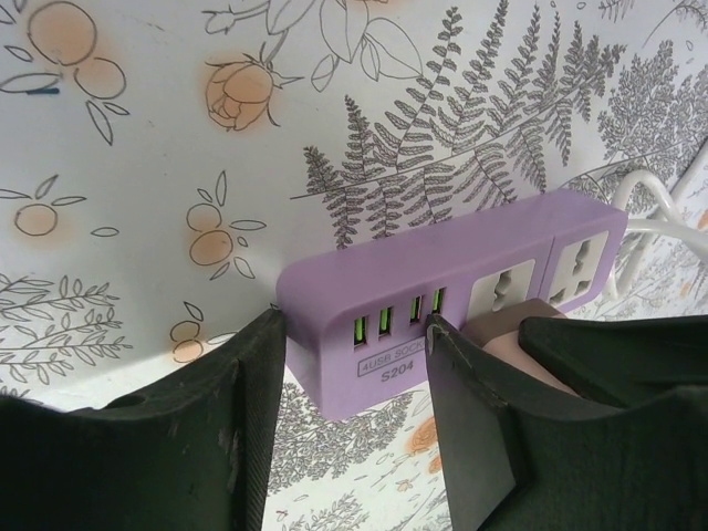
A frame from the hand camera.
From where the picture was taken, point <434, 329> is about 5.2in away.
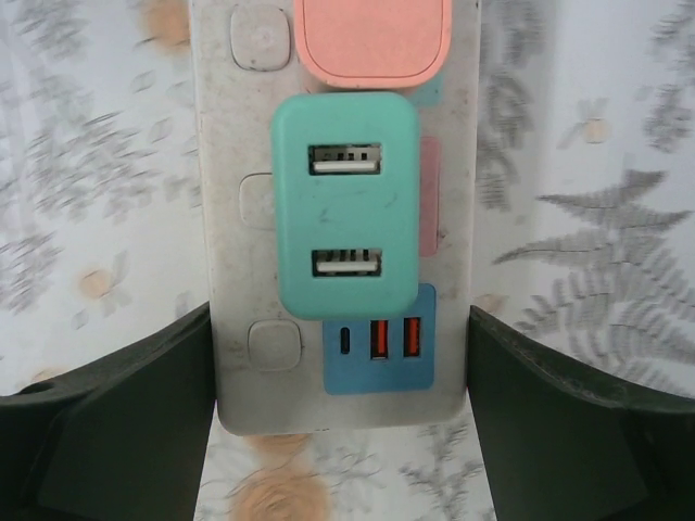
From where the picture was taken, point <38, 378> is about 6.0in away.
